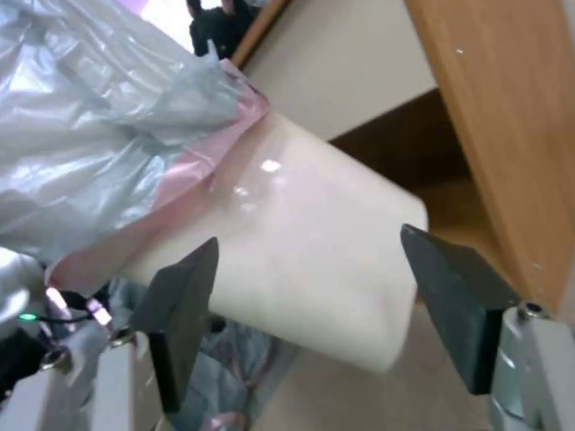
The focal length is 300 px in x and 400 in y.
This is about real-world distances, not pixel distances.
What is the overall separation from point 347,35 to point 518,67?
0.23 meters

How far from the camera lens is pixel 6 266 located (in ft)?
1.26

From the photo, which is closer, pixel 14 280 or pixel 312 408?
pixel 14 280

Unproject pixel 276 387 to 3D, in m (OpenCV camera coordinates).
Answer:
(-0.024, 0.284, 0.666)

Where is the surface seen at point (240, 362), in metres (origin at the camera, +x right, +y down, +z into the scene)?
(-0.111, 0.259, 0.714)

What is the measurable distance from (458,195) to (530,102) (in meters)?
0.17

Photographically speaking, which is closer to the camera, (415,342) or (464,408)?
(464,408)

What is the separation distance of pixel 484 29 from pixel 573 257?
286mm

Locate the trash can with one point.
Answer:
(312, 267)

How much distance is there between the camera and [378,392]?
496 millimetres

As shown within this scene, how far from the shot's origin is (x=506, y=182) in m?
0.37

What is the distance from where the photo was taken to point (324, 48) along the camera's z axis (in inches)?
15.71

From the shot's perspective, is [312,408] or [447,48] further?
[312,408]

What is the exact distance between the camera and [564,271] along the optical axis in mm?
418

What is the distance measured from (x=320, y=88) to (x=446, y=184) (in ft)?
1.06

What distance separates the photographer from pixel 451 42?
324mm

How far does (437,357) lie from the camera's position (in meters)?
0.46

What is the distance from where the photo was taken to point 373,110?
40.5 centimetres
